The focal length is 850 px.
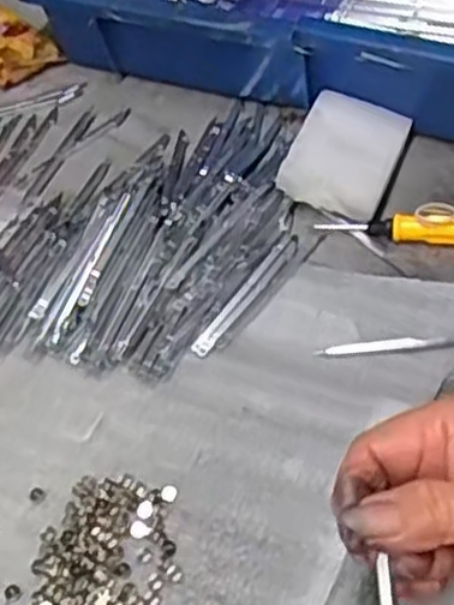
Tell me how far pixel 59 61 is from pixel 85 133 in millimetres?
74

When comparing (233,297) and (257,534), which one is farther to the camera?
(233,297)

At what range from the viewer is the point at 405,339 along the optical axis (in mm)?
433

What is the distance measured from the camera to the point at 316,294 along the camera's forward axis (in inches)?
18.24

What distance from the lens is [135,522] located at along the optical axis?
0.396 m

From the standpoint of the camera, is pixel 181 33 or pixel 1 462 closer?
pixel 1 462

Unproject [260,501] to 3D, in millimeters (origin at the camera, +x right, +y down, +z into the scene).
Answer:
(15, 91, 392)

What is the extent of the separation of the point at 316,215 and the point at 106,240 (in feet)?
0.401

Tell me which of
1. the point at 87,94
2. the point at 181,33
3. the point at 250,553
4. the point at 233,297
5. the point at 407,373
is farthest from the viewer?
the point at 87,94

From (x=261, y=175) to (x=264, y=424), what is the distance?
0.163 metres

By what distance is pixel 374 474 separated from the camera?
11.90 inches

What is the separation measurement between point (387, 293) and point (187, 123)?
19.2cm

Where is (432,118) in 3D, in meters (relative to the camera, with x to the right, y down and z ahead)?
(0.123, -0.110, 0.497)

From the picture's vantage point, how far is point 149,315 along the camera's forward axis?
45.7 cm

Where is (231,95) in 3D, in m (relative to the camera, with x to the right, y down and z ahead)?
(0.003, -0.139, 0.563)

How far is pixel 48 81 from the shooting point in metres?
0.600

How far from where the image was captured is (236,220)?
48.6cm

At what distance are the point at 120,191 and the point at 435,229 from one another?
18.2cm

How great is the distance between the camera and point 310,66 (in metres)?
0.501

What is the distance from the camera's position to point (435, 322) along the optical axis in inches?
17.32

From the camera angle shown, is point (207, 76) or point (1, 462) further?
point (207, 76)

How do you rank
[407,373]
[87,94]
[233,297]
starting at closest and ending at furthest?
1. [407,373]
2. [233,297]
3. [87,94]

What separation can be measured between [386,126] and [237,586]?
0.932 feet
